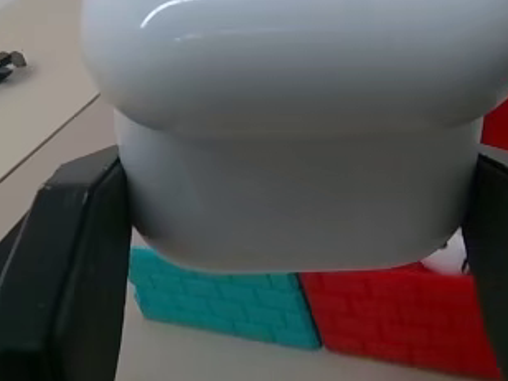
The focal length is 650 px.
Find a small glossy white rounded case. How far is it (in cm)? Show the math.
Location: (301, 96)
Edges: (118, 113), (498, 103)
Apparent span = sqrt((498 - 118)^2 + (113 - 103)^2) = 380 px
Physical span: about 4.5 cm
Distance from the camera = focal length * physical span / apparent span = 650 * 4.5 / 380 = 7.7 cm
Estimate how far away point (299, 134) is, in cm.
7.9
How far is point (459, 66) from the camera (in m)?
0.070
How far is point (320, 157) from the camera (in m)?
0.085
